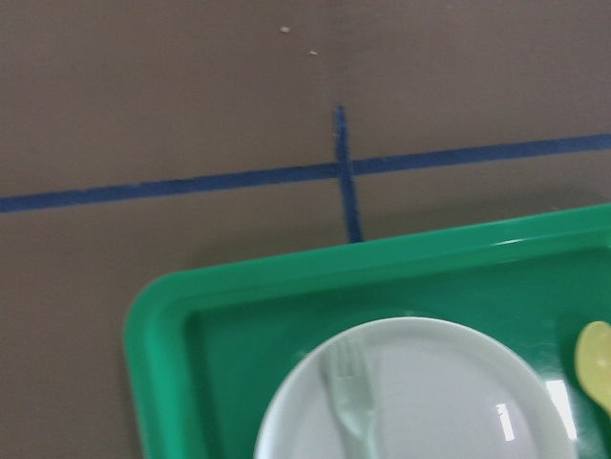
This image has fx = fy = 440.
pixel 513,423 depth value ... 0.26m
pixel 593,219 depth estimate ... 0.25m
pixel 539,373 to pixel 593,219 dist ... 0.10m
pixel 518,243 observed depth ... 0.25m
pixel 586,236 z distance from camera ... 0.26m
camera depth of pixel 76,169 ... 0.28m
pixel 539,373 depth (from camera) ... 0.27m
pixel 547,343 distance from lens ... 0.28m
